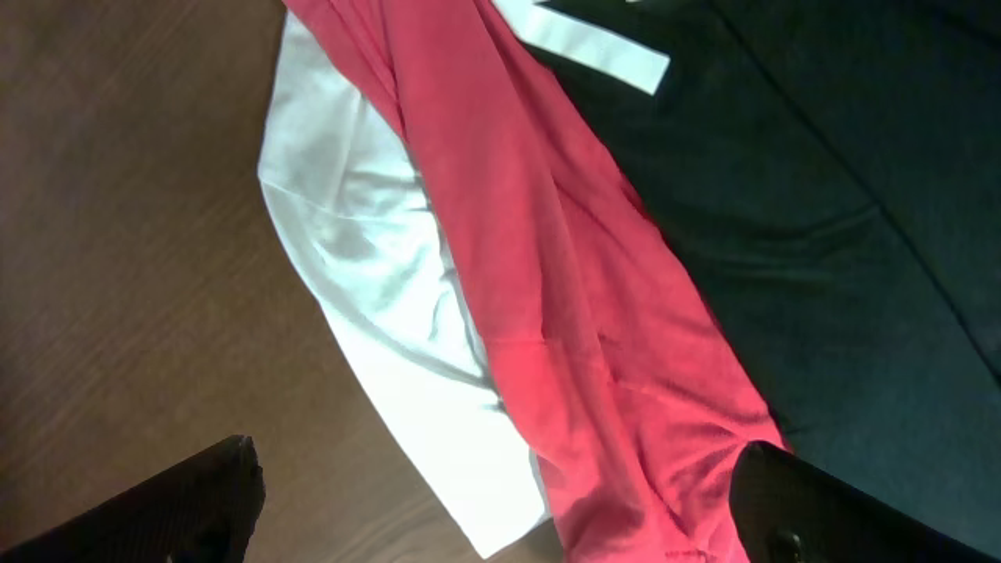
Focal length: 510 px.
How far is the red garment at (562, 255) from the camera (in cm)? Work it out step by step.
Physical size ≈ 8.5 cm
Edge pixels: (468, 303), (643, 216)
Apparent size = sqrt((643 - 468)^2 + (303 - 216)^2) = 195 px
Depth = focal length * physical size / apparent size = 510 * 8.5 / 195 = 22.2 cm
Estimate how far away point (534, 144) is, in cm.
21.2
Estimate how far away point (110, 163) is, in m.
0.252
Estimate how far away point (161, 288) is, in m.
0.260
